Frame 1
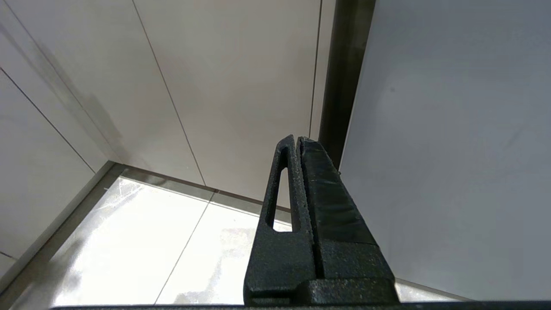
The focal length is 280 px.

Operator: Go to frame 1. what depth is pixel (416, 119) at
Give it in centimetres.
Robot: 40.8 cm
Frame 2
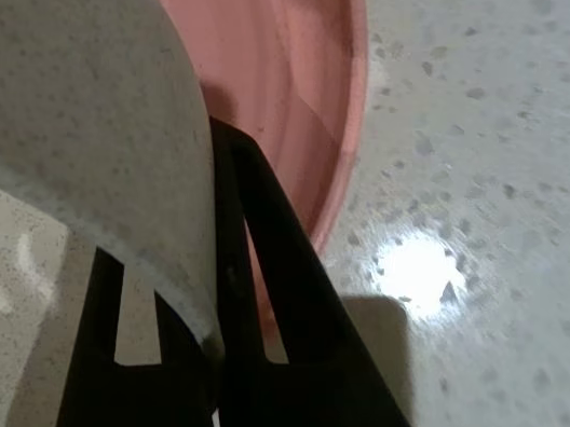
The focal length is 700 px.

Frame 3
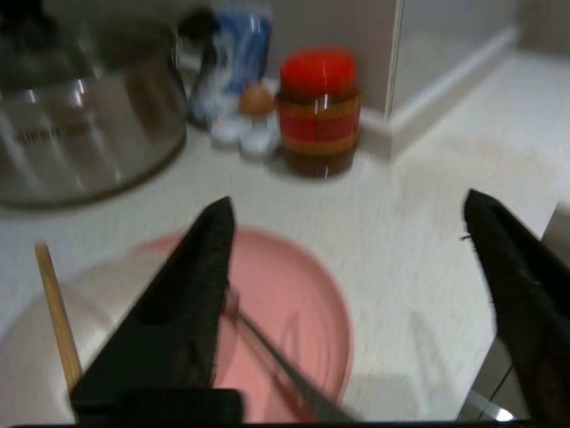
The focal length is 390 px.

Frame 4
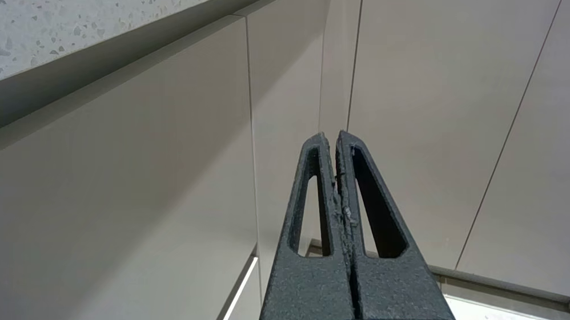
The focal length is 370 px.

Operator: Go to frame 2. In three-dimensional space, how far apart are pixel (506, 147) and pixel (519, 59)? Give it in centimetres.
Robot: 2.3 cm
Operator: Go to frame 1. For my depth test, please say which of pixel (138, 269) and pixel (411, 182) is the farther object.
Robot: Pixel (138, 269)
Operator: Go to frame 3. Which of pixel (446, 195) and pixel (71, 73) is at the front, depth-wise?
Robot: Pixel (446, 195)
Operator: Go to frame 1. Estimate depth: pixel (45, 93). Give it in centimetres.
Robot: 73.7 cm
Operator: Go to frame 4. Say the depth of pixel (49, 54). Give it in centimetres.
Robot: 15.5 cm
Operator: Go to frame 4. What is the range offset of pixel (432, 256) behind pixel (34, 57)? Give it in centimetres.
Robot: 82.9 cm
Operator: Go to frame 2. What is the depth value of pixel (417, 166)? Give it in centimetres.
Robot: 19.7 cm
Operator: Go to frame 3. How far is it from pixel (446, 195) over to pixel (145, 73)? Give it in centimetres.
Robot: 32.6 cm
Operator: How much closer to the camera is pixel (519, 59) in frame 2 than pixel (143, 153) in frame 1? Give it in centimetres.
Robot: 68.4 cm
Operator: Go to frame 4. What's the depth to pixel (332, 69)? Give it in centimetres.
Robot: 76.6 cm
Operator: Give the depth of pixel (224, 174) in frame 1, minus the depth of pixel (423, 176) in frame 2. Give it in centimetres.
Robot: 63.1 cm
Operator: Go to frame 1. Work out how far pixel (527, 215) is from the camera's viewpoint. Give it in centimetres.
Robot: 44.0 cm
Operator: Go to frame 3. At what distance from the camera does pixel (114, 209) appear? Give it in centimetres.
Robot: 42.6 cm
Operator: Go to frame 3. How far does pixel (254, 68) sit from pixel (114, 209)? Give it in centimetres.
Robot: 24.5 cm
